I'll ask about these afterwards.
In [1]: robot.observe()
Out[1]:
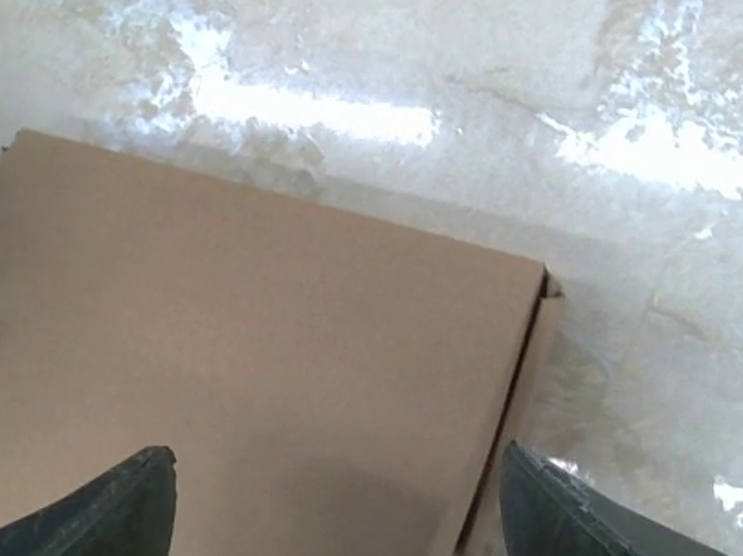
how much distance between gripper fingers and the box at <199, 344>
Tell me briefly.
Right now, the box at <199, 344> is 7 centimetres from the gripper tips.
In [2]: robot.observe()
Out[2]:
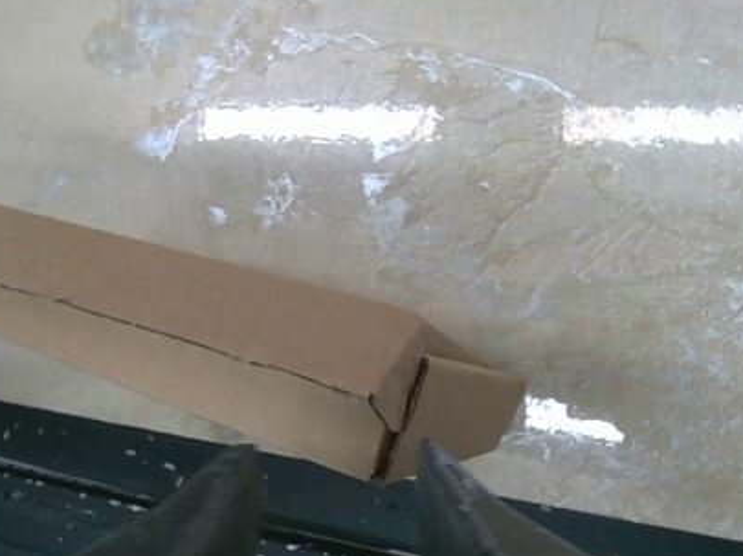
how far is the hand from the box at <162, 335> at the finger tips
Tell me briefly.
Straight-line range from the fingertips to the box at <162, 335>: 6 centimetres.
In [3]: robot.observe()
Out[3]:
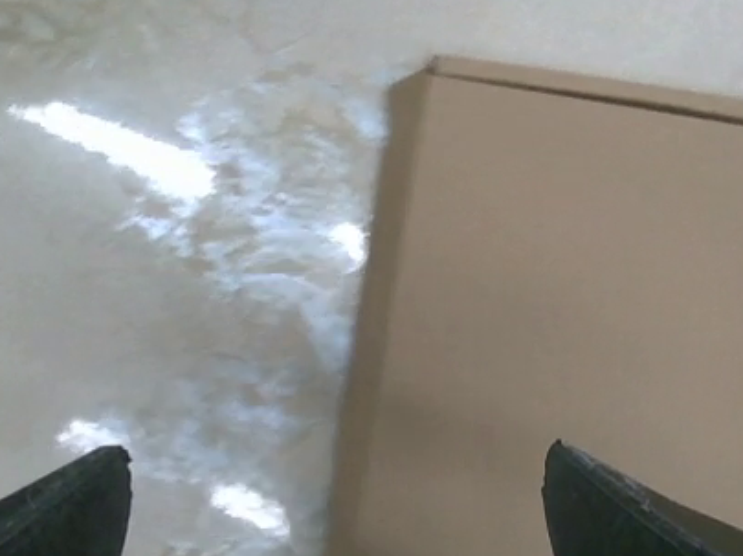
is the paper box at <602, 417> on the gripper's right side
yes
